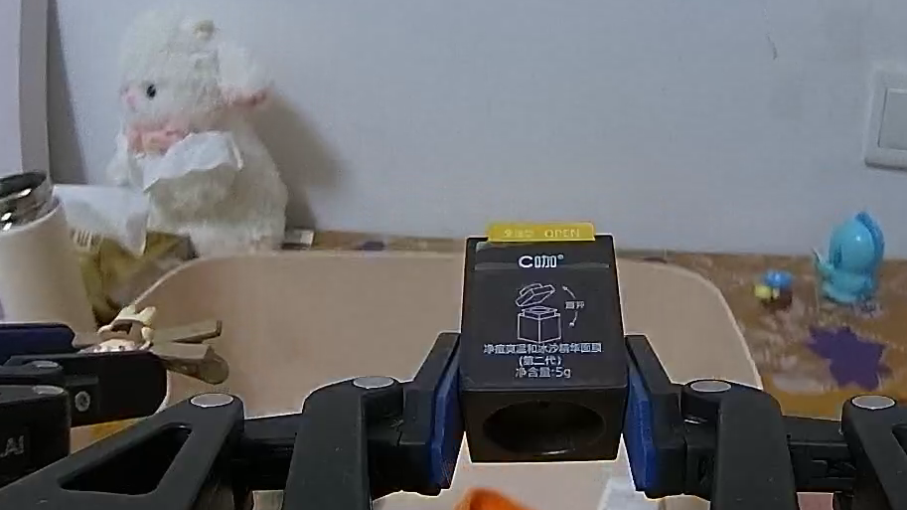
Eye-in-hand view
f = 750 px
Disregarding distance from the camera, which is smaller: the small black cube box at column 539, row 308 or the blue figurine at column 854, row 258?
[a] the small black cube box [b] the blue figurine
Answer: [a] the small black cube box
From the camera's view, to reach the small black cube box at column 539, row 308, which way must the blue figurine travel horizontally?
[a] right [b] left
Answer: [b] left
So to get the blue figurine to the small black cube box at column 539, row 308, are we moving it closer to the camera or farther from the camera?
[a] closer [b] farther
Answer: [a] closer
